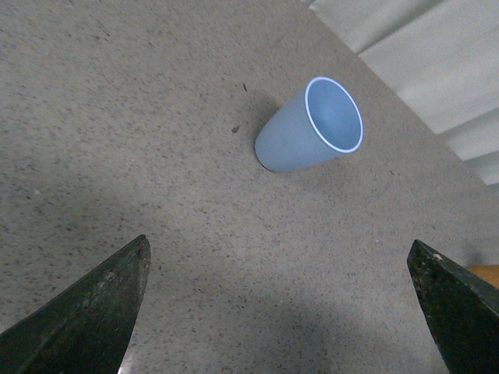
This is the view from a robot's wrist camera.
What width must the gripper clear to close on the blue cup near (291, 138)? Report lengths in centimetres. 7.0 centimetres.
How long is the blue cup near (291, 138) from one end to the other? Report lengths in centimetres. 11.4 centimetres.
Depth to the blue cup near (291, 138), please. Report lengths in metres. 0.298 metres.
